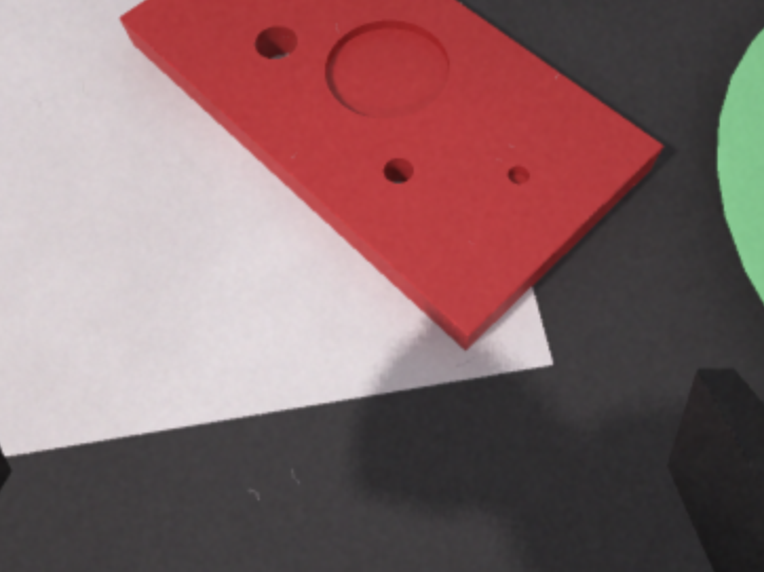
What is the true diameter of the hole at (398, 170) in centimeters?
1.0
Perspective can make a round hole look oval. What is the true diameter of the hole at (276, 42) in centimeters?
1.5
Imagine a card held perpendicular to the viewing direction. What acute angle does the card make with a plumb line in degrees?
66
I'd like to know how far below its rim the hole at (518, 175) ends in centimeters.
0.5
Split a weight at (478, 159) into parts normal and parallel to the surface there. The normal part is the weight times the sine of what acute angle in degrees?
90
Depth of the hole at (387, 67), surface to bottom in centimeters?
0.4
